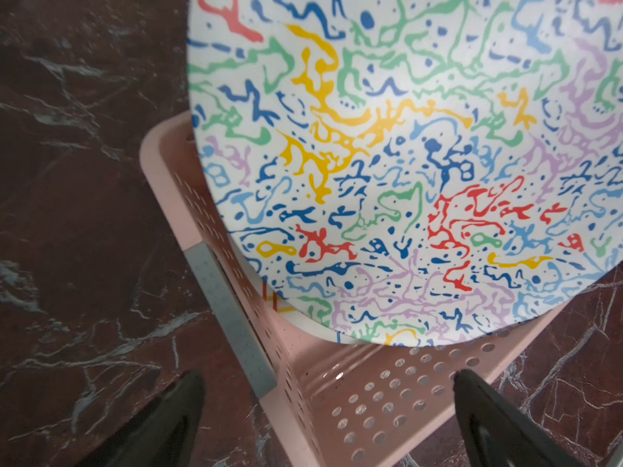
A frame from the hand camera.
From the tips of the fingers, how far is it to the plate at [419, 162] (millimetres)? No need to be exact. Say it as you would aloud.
one hundred three millimetres
